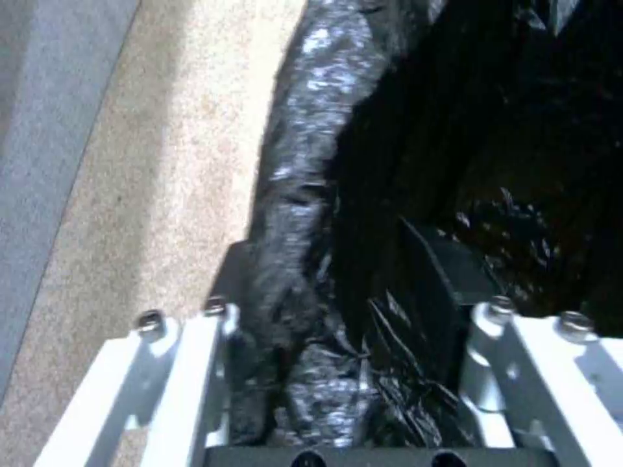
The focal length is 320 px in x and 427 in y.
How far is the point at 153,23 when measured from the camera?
460 mm

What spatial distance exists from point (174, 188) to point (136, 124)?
94 mm

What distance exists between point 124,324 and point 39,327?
0.093 metres

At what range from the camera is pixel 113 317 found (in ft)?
1.143

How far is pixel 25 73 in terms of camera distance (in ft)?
1.018

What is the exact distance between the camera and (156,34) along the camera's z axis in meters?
0.454

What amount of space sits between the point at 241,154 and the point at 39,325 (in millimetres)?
265

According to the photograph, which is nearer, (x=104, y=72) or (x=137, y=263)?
(x=137, y=263)

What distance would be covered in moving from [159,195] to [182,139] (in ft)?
0.207

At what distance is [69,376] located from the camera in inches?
13.06

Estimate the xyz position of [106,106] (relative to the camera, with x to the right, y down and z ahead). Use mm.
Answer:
(-278, -131, 423)

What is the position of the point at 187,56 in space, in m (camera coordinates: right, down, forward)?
(-0.176, -0.189, 0.443)

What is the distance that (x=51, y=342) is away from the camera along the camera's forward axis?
34.0 centimetres

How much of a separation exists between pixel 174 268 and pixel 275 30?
28.5 centimetres

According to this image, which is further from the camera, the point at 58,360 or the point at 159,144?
the point at 159,144

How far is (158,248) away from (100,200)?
3.66 inches

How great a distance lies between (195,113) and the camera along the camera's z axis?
418mm

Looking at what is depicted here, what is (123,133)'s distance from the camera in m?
0.411

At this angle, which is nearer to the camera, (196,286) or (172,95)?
(196,286)

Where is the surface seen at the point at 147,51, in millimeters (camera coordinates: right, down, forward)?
(-234, -196, 446)

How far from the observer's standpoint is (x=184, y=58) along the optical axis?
44.3 cm
